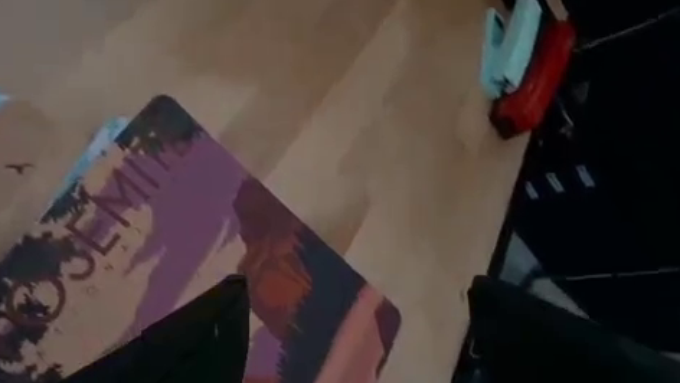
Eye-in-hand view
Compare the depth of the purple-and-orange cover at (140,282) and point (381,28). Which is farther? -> Point (381,28)
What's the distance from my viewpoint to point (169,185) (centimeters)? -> 23.6 centimeters
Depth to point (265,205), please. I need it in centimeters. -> 27.3 centimeters
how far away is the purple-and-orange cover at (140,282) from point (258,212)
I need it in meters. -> 0.077 meters
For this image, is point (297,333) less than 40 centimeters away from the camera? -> Yes
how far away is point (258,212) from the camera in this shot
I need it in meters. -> 0.268 meters
